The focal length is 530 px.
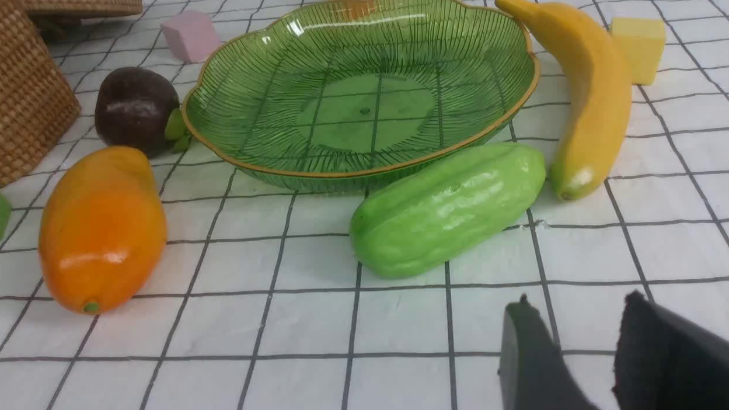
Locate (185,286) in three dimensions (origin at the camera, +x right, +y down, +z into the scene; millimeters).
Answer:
(-100, 46, 299)

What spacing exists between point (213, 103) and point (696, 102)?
1.121 ft

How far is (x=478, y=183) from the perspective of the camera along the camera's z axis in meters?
0.266

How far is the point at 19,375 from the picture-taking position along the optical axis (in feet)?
0.883

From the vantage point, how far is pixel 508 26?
397 mm

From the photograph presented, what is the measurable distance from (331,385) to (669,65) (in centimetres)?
34.4

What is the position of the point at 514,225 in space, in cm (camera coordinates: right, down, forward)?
(8.5, 1.1, 29.9)

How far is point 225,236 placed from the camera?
32.4 centimetres

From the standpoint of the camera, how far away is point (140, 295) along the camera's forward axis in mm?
299

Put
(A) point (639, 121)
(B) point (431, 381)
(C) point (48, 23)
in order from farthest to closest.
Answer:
(C) point (48, 23) → (A) point (639, 121) → (B) point (431, 381)

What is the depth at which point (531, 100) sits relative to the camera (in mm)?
383

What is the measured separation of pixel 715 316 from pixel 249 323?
0.222 metres

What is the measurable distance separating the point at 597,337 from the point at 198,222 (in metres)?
0.238

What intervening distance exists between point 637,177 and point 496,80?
0.128 meters

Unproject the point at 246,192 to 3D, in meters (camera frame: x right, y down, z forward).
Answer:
(-0.079, -0.008, 0.354)

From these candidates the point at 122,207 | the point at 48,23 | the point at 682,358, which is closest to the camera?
the point at 682,358

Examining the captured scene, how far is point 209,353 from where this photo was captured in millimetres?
263

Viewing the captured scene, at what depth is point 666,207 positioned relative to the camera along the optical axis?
0.961 ft

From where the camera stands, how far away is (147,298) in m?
0.296

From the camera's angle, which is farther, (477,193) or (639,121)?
(639,121)

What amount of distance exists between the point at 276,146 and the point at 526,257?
19.7cm

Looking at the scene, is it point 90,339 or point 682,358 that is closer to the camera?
point 682,358

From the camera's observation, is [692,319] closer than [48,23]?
Yes
